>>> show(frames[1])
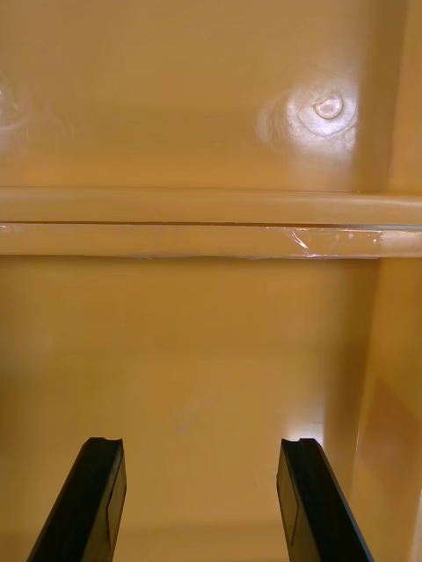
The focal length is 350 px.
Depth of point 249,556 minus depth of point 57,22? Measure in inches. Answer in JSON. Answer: {"value_in": 3.5}
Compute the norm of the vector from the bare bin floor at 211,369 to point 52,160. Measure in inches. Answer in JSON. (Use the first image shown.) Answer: {"value_in": 7.1}
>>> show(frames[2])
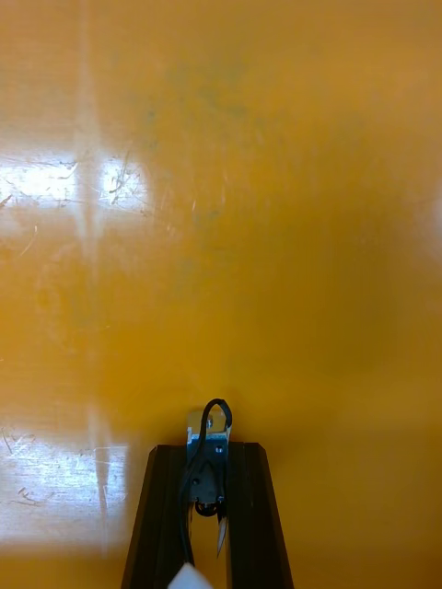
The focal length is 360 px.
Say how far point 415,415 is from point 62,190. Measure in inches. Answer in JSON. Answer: {"value_in": 4.4}
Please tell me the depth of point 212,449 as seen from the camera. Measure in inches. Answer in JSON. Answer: {"value_in": 3.7}
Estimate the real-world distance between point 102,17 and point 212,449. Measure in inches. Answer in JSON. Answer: {"value_in": 4.2}
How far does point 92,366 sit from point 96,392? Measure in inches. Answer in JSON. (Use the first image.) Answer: {"value_in": 0.8}
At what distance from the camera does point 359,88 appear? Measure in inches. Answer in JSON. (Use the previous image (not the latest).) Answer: {"value_in": 8.9}
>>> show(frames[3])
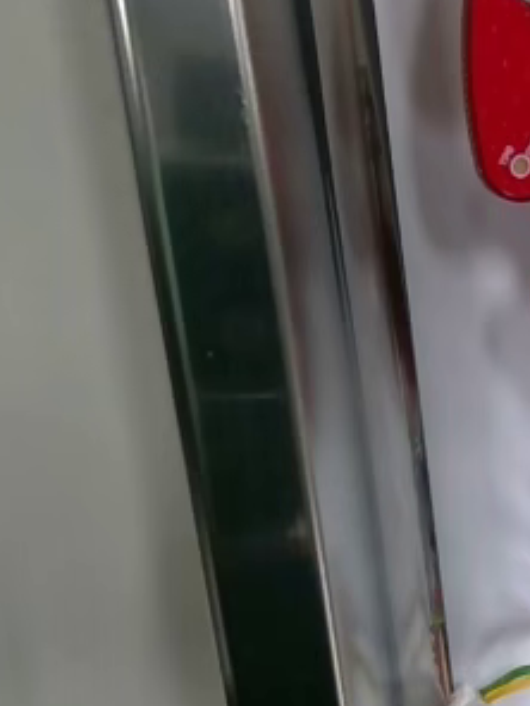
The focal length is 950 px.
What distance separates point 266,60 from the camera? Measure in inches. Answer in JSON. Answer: {"value_in": 3.2}
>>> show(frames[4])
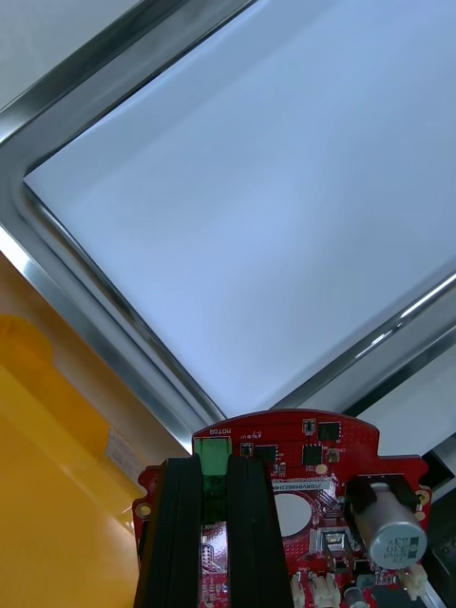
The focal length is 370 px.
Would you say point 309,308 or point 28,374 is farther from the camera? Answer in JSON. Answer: {"value": "point 309,308"}
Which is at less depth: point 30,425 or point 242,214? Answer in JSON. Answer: {"value": "point 30,425"}
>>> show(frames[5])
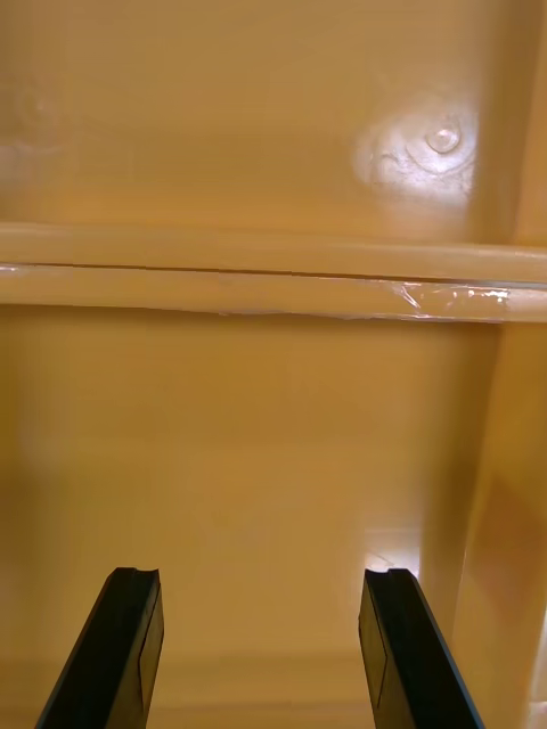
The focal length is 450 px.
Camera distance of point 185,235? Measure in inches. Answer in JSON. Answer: {"value_in": 7.0}
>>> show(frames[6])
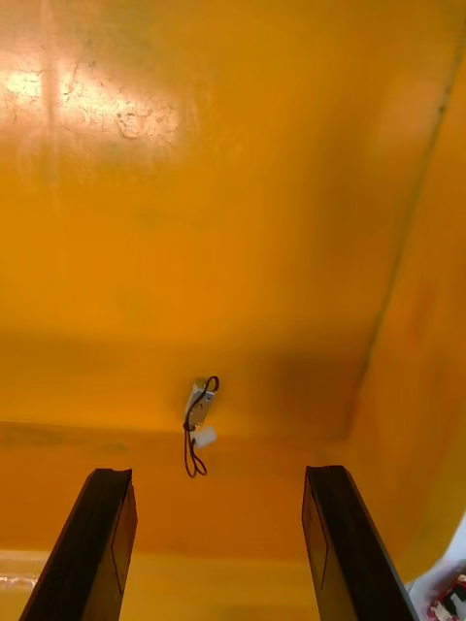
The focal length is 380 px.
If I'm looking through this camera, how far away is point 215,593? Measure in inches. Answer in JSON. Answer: {"value_in": 6.4}
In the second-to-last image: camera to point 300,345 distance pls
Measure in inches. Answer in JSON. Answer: {"value_in": 10.1}
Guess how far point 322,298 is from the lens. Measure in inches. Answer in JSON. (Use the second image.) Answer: {"value_in": 3.7}
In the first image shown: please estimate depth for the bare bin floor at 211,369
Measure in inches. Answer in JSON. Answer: {"value_in": 10.1}
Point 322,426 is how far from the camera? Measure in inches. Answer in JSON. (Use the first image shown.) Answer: {"value_in": 10.8}
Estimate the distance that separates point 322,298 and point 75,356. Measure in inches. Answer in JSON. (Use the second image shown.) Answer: {"value_in": 2.6}
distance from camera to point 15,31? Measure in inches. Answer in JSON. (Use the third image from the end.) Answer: {"value_in": 7.5}
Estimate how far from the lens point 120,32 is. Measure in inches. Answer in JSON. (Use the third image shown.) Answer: {"value_in": 3.1}
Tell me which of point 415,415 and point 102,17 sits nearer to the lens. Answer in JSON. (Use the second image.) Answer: {"value": "point 102,17"}
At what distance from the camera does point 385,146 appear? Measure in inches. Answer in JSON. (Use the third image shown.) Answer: {"value_in": 4.3}
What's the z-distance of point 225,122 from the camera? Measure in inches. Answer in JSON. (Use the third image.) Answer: {"value_in": 3.1}
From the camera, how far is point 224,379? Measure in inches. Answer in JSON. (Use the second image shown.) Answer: {"value_in": 3.8}
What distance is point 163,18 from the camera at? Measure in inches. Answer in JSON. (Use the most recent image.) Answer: {"value_in": 5.3}
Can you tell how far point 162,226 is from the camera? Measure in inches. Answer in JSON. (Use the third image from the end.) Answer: {"value_in": 8.8}
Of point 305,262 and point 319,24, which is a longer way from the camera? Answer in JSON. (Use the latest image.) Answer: {"value": "point 305,262"}
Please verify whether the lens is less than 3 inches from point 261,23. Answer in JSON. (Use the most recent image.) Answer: {"value": false}
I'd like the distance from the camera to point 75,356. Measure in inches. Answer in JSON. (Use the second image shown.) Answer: {"value_in": 3.8}
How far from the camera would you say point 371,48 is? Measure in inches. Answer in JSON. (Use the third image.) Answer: {"value_in": 4.3}
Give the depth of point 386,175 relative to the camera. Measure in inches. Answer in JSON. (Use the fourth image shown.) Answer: {"value_in": 9.2}
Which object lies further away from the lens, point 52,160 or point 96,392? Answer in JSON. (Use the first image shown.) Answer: {"value": "point 96,392"}
